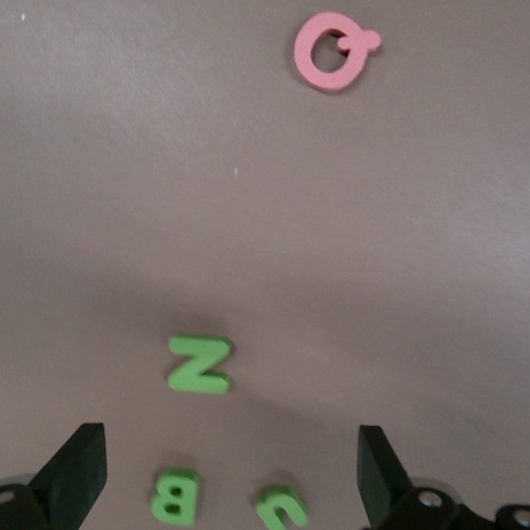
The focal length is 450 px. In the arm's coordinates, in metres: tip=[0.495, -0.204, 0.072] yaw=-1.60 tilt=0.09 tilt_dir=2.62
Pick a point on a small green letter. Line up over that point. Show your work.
Small green letter: at (175, 502)
Where the gripper would land: (247, 371)
Offset right in the picture ≈ -0.044 m
Offset up in the picture ≈ -0.077 m
Picture right, in the arm's axes = (cos(yaw), sin(yaw)) = (cos(-1.60), sin(-1.60)) = (-0.029, -1.000)
Picture up, in the arm's axes = (-sin(yaw), cos(yaw)) = (1.000, -0.029)
Move = offset right × picture right + offset up × picture up = -0.044 × (-0.029, -1.000) + (-0.077) × (1.000, -0.029) = (-0.076, 0.046) m
Target = tip + move = (0.495, -0.204) + (-0.076, 0.046) = (0.419, -0.158) m
Distance to move = √((-0.076)² + 0.046²) = 0.089 m
Lined up already (within 0.02 m)? 0.089 ≥ 0.02, so no
